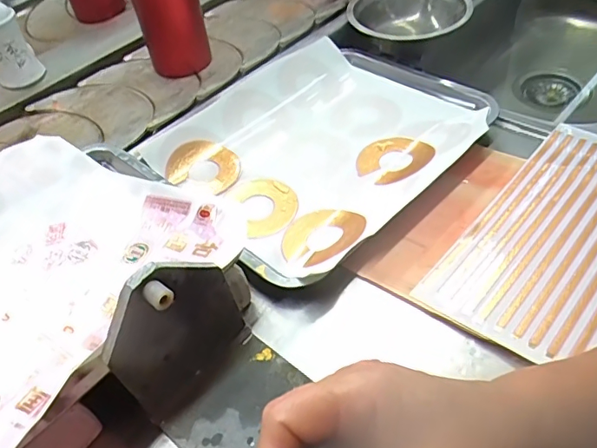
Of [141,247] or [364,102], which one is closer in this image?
[141,247]

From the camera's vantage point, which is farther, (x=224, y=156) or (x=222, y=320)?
(x=224, y=156)

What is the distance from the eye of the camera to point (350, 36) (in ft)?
2.32

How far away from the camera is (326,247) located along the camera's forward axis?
47.6cm

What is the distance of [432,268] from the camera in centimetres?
45.1

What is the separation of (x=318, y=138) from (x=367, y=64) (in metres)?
0.18

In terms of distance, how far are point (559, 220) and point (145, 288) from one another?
0.36 meters

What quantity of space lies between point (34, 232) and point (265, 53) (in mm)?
402

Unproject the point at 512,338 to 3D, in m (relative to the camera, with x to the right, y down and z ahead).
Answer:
(0.164, 0.088, 0.389)

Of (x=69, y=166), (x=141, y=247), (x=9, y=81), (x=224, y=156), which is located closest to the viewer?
(x=141, y=247)

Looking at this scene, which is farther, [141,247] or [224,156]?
[224,156]

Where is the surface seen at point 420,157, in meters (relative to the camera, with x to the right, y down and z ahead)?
(0.132, -0.072, 0.548)

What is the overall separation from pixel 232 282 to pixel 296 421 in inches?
9.71

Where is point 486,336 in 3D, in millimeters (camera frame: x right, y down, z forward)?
(148, 89, 400)

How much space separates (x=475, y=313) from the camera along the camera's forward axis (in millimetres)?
413

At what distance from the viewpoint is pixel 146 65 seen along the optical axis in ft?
2.41

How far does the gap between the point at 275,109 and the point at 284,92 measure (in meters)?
0.03

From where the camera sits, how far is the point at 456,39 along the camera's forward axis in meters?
0.62

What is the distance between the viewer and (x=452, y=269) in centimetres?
44.0

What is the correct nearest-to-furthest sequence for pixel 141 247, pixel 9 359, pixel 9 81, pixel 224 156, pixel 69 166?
1. pixel 9 359
2. pixel 141 247
3. pixel 69 166
4. pixel 224 156
5. pixel 9 81

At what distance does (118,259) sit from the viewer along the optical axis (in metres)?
0.45

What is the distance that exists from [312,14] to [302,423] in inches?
29.59

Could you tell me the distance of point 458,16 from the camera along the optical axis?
0.79 m
